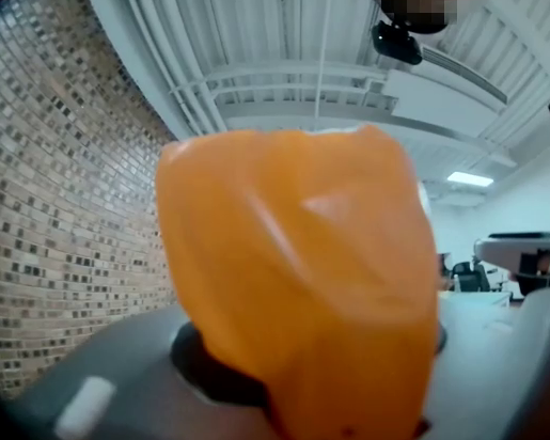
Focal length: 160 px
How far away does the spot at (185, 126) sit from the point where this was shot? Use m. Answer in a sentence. In camera coordinates, the spot at (185, 126) has a depth of 1.48 m.
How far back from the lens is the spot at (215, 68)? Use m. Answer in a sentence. The z-distance from the camera to the spot at (215, 68) is 1.13 m.
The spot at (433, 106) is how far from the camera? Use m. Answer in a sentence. Measured from the camera, the spot at (433, 106) is 0.86 m away.
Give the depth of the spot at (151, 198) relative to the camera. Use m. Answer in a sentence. In camera coordinates, the spot at (151, 198) has a depth of 1.25 m.
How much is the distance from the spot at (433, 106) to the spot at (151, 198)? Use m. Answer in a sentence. The distance of the spot at (433, 106) from the spot at (151, 198) is about 2.72 m.
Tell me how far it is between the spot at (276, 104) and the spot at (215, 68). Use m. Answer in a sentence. distance from the spot at (276, 104) to the spot at (215, 68) is roughly 0.71 m
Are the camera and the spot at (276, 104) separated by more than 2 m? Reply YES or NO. NO
